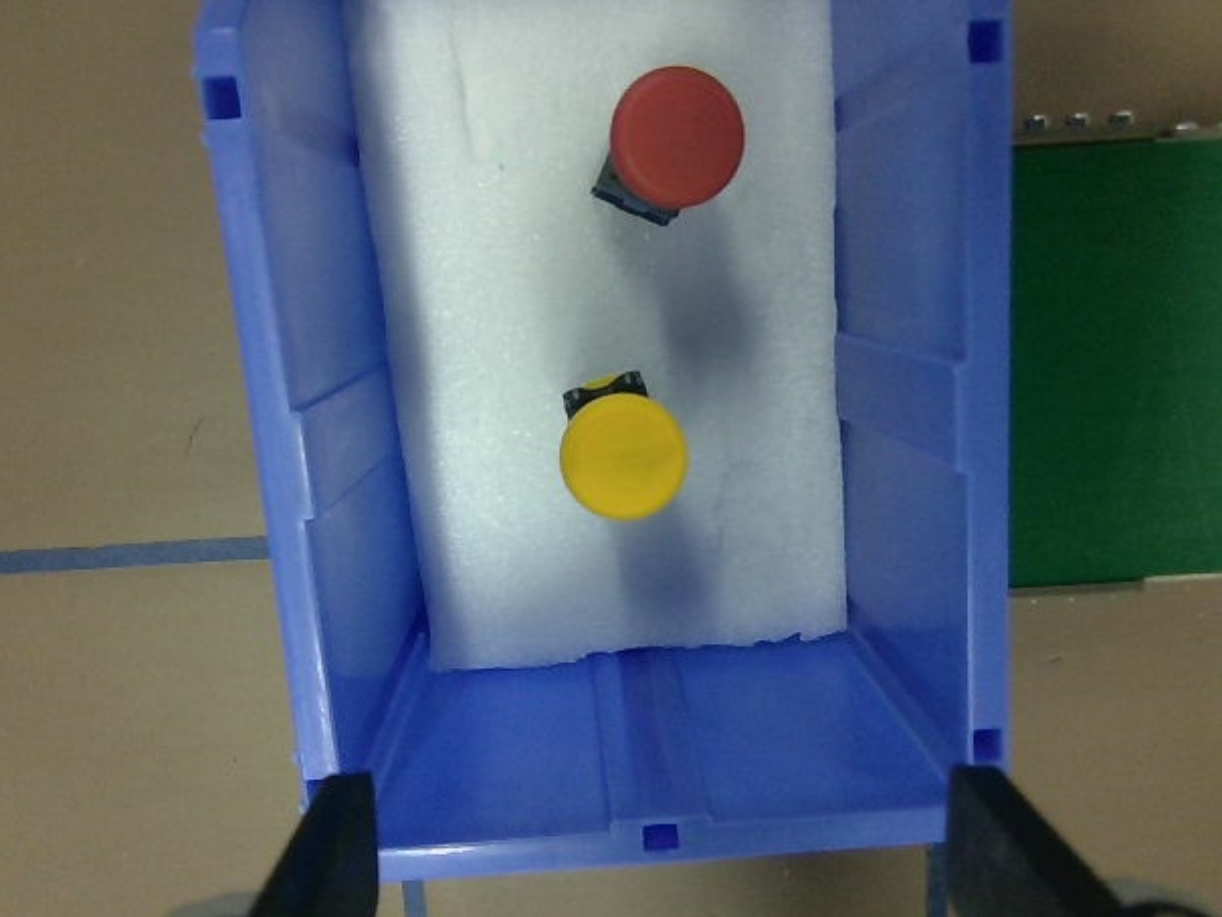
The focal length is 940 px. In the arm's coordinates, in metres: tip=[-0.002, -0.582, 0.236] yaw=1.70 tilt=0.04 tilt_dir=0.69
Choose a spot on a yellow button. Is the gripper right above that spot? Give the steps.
Yellow button: at (623, 443)
Where the gripper would land: (606, 528)
Error right in the image ~ 0.003 m
Error up in the image ~ 0.043 m
Image right, in the arm's axes = (cos(yaw), sin(yaw)) = (cos(1.70), sin(1.70)) = (-0.129, 0.992)
Image up, in the arm's axes = (-sin(yaw), cos(yaw)) = (-0.992, -0.129)
Move = error right * image right + error up * image up = 0.003 * (-0.129, 0.992) + 0.043 * (-0.992, -0.129) = (-0.043, -0.003) m
Goal = tip + move = (-0.002, -0.582) + (-0.043, -0.003) = (-0.045, -0.585) m
Distance to move = sqrt((-0.043)**2 + (-0.003)**2) = 0.043 m
Lined up (within 0.02 m)? 0.043 >= 0.02, so no
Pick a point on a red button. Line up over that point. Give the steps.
Red button: at (677, 124)
Where the gripper would land: (606, 528)
Error right in the image ~ 0.019 m
Error up in the image ~ 0.134 m
Image right, in the arm's axes = (cos(yaw), sin(yaw)) = (cos(1.70), sin(1.70)) = (-0.129, 0.992)
Image up, in the arm's axes = (-sin(yaw), cos(yaw)) = (-0.992, -0.129)
Move = error right * image right + error up * image up = 0.019 * (-0.129, 0.992) + 0.134 * (-0.992, -0.129) = (-0.135, 0.002) m
Goal = tip + move = (-0.002, -0.582) + (-0.135, 0.002) = (-0.137, -0.580) m
Distance to move = sqrt((-0.135)**2 + 0.002**2) = 0.135 m
Lined up before the move (within 0.02 m)? 0.135 >= 0.02, so no
